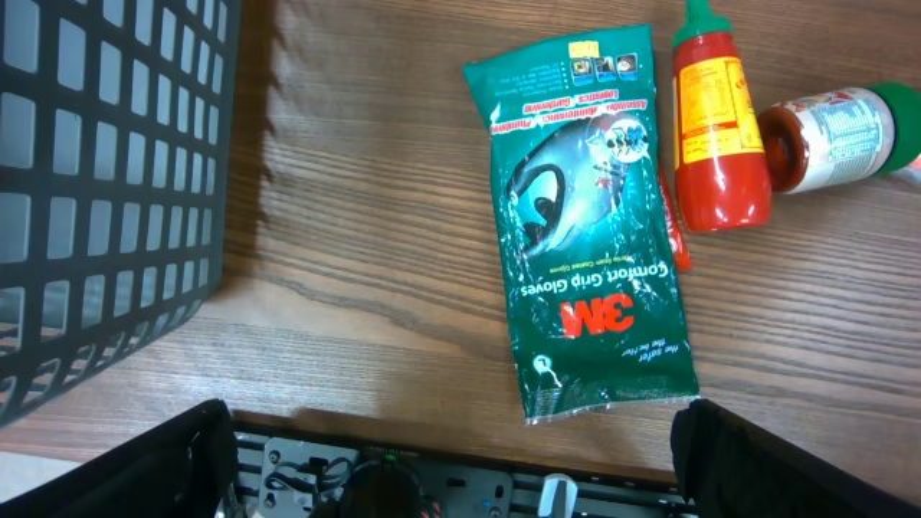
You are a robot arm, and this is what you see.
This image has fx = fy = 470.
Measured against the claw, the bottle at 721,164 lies right.
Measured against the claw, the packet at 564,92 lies right.
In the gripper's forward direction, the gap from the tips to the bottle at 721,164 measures 0.247 m.
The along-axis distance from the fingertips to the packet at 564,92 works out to 0.288 m.
